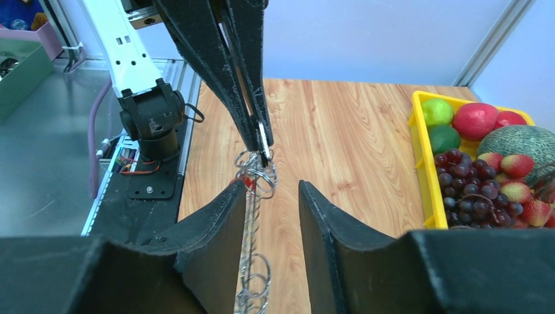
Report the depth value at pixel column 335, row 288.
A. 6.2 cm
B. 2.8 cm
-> A
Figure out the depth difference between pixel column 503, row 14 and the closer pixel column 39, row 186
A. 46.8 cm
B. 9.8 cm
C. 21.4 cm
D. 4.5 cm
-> C
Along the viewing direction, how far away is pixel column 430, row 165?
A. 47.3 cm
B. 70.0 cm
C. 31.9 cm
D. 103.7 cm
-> A
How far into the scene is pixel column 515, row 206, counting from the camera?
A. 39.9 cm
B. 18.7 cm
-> A
